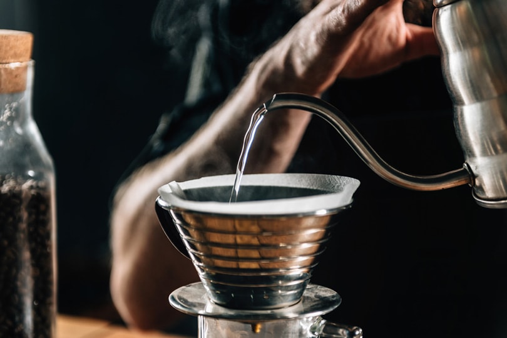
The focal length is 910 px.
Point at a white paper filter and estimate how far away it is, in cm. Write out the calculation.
Position in the image: (265, 207)
Edge pixels: (160, 196), (353, 192)
Size in pixels = √((353 − 160)² + (196 − 192)²) = 193 px
Actual size ≈ 11.0 cm
Distance = focal length × actual size ÷ size in pixels = 910 × 11.0 ÷ 193 = 51.9 cm
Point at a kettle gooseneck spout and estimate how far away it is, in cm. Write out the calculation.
Position in the image: (366, 147)
Edge pixels: (276, 94), (471, 184)
Size in pixels = √((471 − 276)² + (184 − 94)²) = 215 px
Actual size ≈ 12.8 cm
Distance = focal length × actual size ÷ size in pixels = 910 × 12.8 ÷ 215 = 54.2 cm
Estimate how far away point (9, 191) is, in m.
0.68
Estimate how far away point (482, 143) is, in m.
0.52
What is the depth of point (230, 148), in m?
0.72
